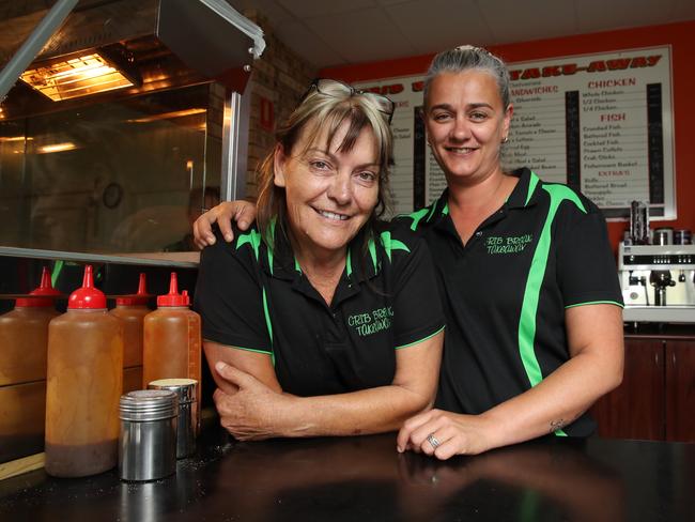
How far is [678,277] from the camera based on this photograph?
10.2ft

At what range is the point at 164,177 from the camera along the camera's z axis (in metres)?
2.07

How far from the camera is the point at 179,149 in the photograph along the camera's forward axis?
72.6 inches

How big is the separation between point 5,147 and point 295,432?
1.71 metres

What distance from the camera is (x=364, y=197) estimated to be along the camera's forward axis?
117 centimetres

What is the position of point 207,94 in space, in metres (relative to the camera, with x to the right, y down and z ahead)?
(-0.39, -0.47, 1.63)

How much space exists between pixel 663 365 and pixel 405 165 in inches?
83.2

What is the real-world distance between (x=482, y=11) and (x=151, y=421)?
3.36 m

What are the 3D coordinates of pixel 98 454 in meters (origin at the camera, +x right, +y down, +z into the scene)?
(-0.36, 0.28, 0.85)

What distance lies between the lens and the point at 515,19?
3.59 m

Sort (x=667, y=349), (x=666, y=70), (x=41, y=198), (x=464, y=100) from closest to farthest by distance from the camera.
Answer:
(x=464, y=100) → (x=41, y=198) → (x=667, y=349) → (x=666, y=70)

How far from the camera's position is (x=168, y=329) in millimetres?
1030

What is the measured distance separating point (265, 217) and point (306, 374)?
1.14 feet

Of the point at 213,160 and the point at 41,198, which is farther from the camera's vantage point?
the point at 41,198

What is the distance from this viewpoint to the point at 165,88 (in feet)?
5.22

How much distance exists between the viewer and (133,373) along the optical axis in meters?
1.08

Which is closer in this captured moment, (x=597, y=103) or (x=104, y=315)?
(x=104, y=315)

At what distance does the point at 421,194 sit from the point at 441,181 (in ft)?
0.53

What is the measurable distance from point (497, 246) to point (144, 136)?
133 centimetres

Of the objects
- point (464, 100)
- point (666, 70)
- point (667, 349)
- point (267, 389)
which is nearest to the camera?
point (267, 389)

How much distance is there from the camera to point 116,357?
90 centimetres

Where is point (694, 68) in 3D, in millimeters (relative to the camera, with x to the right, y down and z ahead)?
(2134, -1181, 3564)

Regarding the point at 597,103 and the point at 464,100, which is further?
the point at 597,103
